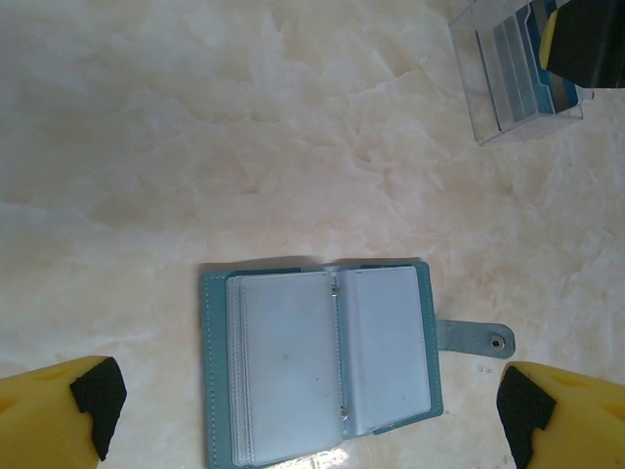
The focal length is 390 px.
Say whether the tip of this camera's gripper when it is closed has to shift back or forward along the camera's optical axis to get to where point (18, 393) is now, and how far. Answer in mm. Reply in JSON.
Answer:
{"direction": "back", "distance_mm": 22}

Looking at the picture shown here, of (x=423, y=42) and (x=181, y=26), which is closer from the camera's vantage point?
(x=181, y=26)

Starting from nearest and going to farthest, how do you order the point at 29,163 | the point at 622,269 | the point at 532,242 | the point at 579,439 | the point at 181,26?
the point at 579,439, the point at 29,163, the point at 181,26, the point at 532,242, the point at 622,269

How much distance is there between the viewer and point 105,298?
0.181 m

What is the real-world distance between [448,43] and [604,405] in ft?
1.049

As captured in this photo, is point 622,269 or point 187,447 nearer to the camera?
point 187,447

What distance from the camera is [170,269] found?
19.6 cm

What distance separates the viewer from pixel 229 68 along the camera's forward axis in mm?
223

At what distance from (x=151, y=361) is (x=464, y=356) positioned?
0.218 m

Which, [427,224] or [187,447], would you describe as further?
[427,224]

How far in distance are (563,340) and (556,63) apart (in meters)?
0.238

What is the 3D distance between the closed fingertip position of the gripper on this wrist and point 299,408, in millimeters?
123

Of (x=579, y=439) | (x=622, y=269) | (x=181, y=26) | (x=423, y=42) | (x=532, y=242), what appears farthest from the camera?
(x=622, y=269)

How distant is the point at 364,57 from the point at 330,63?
0.102 ft

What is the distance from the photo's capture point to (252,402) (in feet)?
0.636

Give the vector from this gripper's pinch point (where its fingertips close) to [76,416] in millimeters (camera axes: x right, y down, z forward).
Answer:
(-48, 2, -16)

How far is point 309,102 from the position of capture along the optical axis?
9.68 inches

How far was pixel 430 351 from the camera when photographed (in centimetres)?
25.7

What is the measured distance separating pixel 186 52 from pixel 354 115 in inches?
4.47

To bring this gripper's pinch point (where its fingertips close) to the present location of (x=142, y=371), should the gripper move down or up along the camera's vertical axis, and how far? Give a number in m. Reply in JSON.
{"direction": "down", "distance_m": 0.030}

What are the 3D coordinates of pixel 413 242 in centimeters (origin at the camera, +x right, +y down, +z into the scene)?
(7.6, 0.4, 27.3)

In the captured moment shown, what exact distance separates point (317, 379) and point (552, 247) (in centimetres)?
27.0

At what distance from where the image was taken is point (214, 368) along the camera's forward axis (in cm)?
19.3

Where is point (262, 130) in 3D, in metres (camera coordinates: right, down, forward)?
(-0.026, -0.064, 0.228)

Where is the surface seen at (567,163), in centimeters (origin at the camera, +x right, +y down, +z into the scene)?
(26.2, -7.4, 38.0)

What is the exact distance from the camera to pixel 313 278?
0.216m

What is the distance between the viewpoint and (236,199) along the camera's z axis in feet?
0.710
